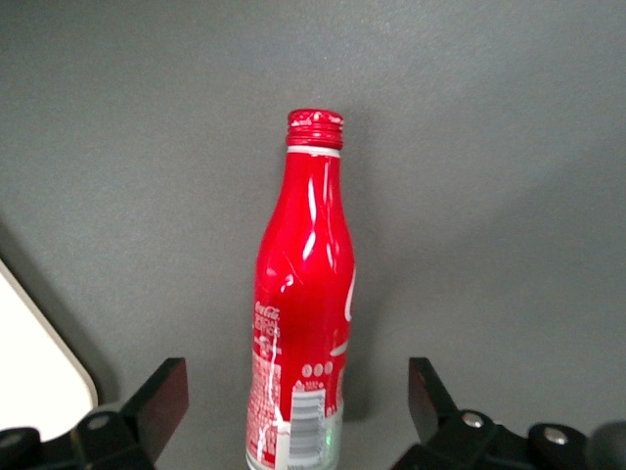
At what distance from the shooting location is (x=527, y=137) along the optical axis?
0.696 ft

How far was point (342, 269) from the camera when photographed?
0.179 m

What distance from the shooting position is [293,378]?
17.7cm

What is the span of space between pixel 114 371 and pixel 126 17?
0.679 feet

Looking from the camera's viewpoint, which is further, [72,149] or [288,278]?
[72,149]

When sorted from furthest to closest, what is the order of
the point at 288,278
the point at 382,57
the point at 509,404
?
the point at 509,404 → the point at 382,57 → the point at 288,278

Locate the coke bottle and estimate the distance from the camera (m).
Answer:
[301, 313], 0.172 m

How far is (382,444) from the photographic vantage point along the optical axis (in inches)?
9.25

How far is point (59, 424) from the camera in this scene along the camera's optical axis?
232 millimetres

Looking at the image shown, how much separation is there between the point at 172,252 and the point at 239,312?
53mm

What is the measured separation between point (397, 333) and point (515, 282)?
0.076 m

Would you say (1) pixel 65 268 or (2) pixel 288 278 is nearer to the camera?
(2) pixel 288 278

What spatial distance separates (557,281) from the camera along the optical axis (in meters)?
0.222

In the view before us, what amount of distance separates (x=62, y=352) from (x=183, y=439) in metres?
0.091

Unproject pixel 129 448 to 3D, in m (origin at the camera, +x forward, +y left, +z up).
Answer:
(0.080, 0.040, -0.046)

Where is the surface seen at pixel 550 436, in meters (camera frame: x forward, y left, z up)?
(0.088, -0.055, -0.047)

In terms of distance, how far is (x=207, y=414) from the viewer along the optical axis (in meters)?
0.233

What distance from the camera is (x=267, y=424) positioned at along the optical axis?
0.606 feet
